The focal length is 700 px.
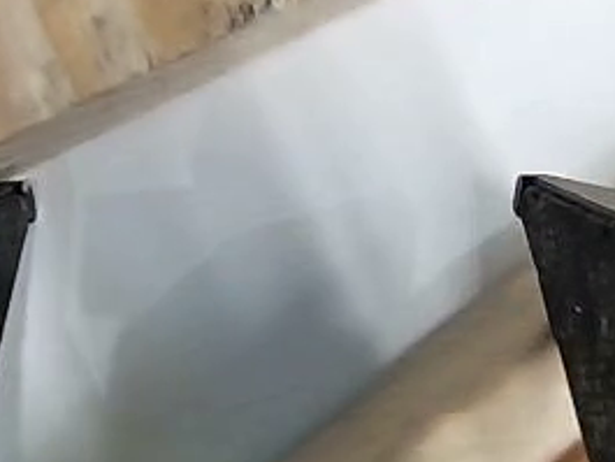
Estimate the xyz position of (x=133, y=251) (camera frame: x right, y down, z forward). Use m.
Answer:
(-0.026, 0.003, 0.103)

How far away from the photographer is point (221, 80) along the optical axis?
0.108 meters

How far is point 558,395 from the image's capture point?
0.101 metres

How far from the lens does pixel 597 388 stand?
0.082 metres

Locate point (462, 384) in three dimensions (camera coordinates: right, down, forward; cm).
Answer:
(2.2, 2.1, 10.3)

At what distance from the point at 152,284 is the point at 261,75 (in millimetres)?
37

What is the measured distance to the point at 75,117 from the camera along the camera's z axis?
3.39 inches

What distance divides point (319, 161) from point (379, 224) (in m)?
0.014

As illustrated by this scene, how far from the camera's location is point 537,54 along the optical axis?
0.125 meters

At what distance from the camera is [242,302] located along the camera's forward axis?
108 mm

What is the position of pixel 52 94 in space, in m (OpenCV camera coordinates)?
(-0.030, -0.016, 0.079)

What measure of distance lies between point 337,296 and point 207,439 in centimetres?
2.9

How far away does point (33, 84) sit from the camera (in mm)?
78

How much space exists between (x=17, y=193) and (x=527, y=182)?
71mm

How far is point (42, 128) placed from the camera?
0.082m

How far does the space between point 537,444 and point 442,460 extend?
0.014 metres

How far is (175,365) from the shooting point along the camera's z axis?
10.4 centimetres
